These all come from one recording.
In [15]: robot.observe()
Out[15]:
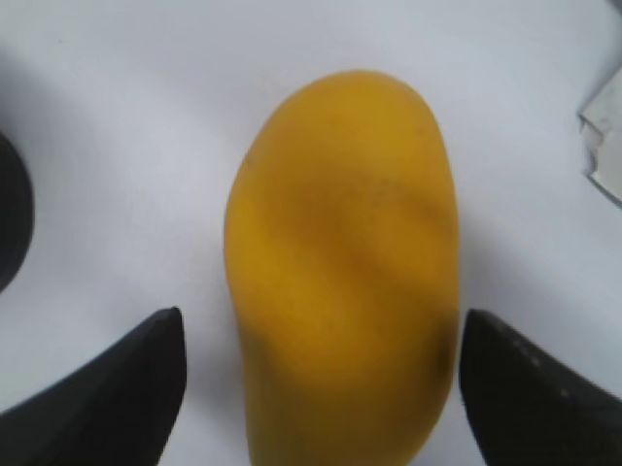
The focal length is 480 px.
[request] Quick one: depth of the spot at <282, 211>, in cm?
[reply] 11.8
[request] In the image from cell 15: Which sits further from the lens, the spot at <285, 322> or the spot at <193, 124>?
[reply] spot at <193, 124>
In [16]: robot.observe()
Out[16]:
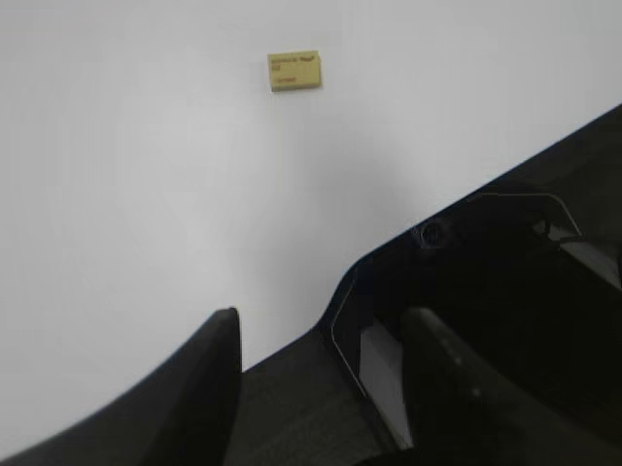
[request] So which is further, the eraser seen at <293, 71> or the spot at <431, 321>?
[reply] eraser seen at <293, 71>
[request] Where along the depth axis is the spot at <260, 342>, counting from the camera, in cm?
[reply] 31.3
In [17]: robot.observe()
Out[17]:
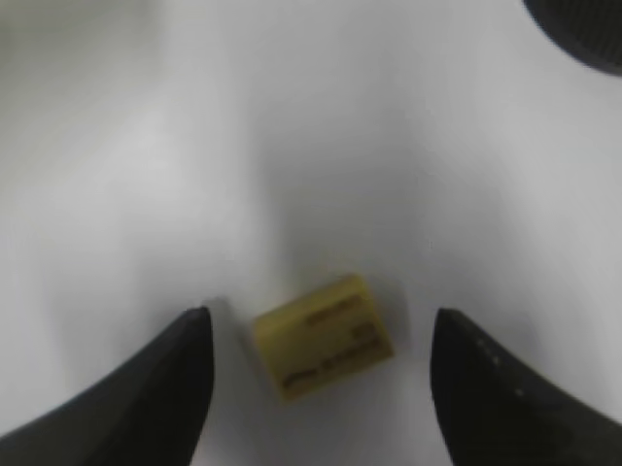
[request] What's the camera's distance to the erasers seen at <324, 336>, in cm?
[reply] 12.3
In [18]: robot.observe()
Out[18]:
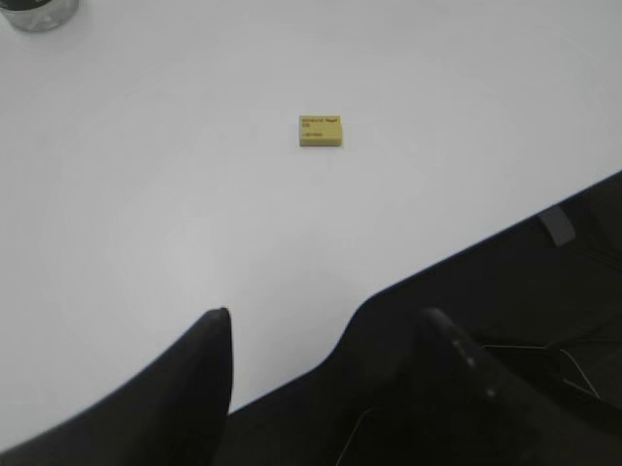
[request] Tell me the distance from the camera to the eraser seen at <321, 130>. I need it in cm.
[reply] 35.6
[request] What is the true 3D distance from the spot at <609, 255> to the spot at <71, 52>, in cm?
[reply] 118.9
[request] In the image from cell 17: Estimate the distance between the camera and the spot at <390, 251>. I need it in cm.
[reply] 13.1
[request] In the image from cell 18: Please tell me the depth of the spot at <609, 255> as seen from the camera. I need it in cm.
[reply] 113.4
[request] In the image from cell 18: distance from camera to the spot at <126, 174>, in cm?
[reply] 34.4
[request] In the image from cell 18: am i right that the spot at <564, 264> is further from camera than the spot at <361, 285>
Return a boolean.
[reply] True
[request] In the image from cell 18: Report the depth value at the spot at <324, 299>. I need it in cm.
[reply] 31.7
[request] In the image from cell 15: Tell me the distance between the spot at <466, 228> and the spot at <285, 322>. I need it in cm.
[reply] 8.0
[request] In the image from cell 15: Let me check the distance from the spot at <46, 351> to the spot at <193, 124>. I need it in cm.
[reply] 9.1
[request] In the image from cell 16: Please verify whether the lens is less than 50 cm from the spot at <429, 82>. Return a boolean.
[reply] True
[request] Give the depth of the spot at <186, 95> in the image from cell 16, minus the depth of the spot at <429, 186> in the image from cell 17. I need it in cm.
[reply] 17.8
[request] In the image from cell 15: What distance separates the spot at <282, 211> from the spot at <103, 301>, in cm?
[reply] 8.2
